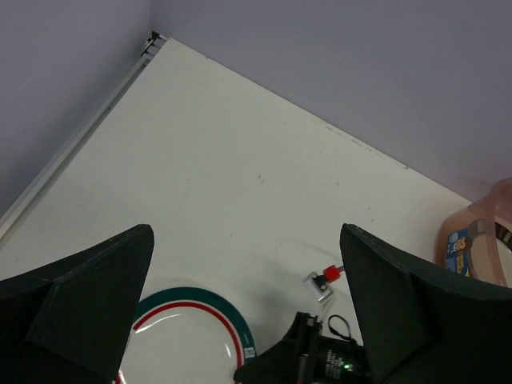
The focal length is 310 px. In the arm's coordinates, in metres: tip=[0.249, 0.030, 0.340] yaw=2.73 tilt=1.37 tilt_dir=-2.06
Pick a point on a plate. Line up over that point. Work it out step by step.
Plate: pixel (189, 336)
Spot straight below the gripper: (166, 311)
Offset right in the image ≈ 0.036 m
Offset up in the image ≈ -0.033 m
Image right, in the arm's axes = (cos(yaw), sin(yaw)) = (cos(2.73), sin(2.73)) = (-0.916, 0.400)
Image up, in the arm's axes = (-sin(yaw), cos(yaw)) = (-0.400, -0.916)
Move = offset right * image right + offset up * image up = 0.036 * (-0.916, 0.400) + (-0.033) * (-0.400, -0.916) = (-0.020, 0.045) m
Goal = tip + move = (0.249, 0.030) + (-0.020, 0.045) = (0.229, 0.075) m
Distance to move = sqrt((-0.020)^2 + 0.045^2) = 0.049 m
Lined up before the move (within 0.02 m)? 0.049 >= 0.02, so no
